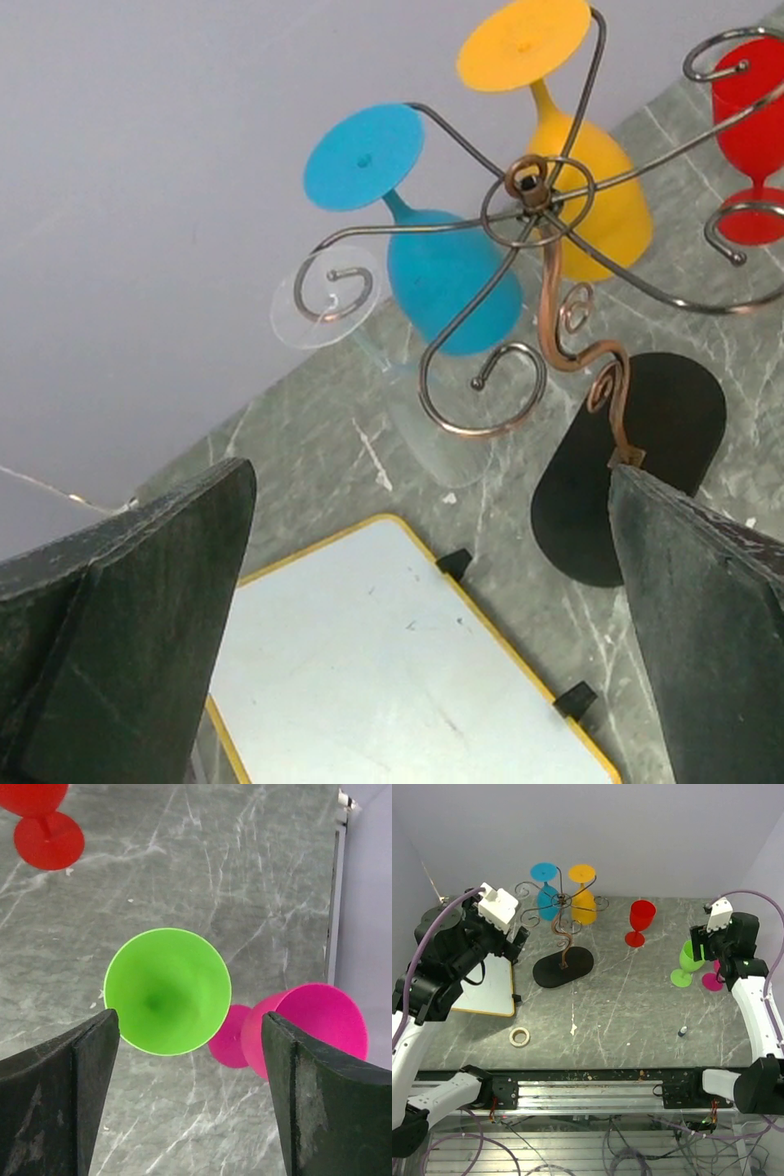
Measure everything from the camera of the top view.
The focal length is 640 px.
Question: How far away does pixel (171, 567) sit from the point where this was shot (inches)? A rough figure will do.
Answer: 5in

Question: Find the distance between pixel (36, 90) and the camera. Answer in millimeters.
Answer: 493mm

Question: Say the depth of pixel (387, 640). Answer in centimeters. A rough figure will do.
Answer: 50cm

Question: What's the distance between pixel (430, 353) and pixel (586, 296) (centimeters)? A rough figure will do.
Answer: 15cm

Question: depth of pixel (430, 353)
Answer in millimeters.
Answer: 279mm

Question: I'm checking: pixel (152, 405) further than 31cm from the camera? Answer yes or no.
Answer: yes

